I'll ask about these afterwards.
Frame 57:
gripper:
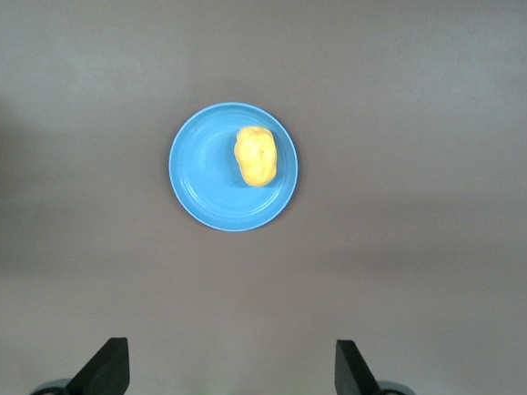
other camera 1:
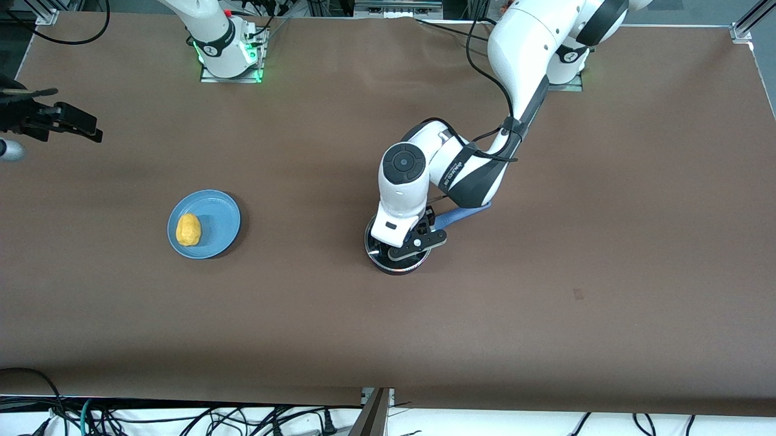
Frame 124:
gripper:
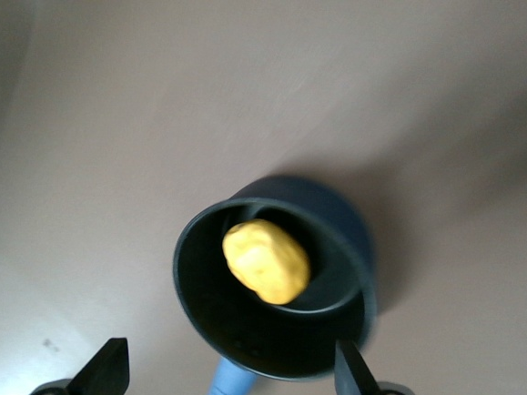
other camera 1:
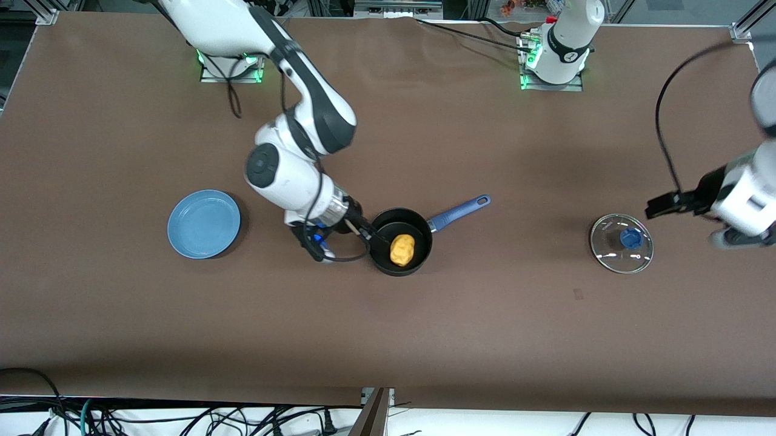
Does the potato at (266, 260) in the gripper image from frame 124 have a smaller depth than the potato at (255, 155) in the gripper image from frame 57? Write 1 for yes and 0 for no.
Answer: 1
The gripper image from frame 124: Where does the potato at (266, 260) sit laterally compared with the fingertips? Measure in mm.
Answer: 18 millimetres to the right
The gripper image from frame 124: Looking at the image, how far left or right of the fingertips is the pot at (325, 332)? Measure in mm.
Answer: 76 millimetres to the right
